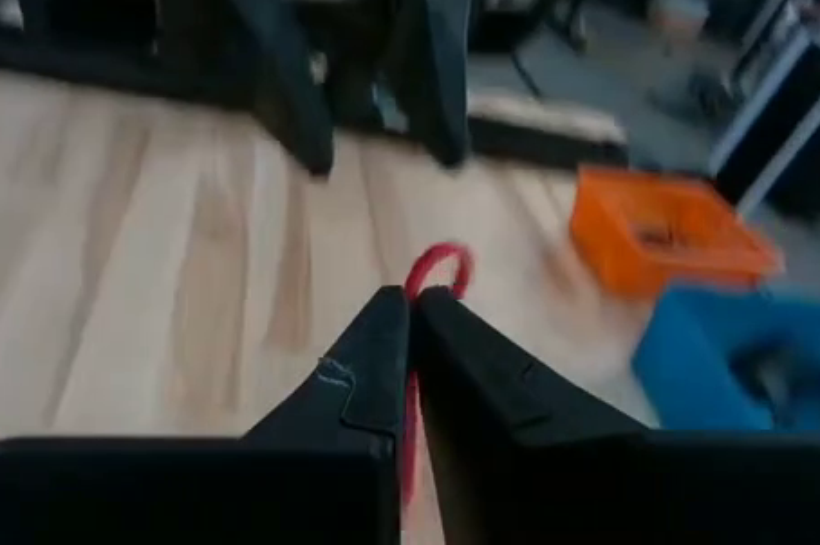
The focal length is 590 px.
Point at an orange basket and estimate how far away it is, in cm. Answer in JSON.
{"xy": [661, 235], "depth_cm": 56.5}
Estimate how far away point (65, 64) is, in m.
0.522
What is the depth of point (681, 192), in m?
0.560
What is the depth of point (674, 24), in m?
4.043
